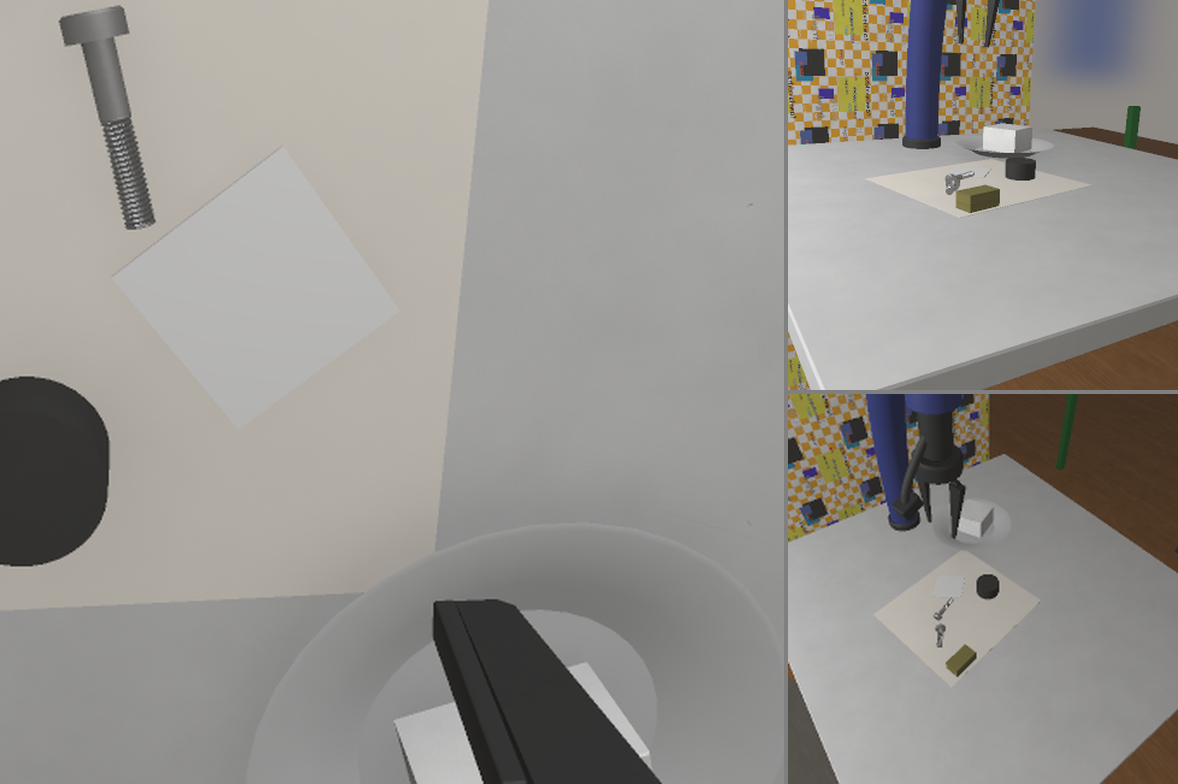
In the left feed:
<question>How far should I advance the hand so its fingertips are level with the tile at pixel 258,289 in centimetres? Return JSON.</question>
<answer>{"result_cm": 22.5}</answer>
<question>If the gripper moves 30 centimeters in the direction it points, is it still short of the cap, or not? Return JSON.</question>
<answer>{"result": false}</answer>
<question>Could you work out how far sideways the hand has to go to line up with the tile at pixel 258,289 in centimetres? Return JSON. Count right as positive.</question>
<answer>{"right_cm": 2.0}</answer>
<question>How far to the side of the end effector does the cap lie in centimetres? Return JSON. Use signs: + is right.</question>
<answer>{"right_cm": -5.5}</answer>
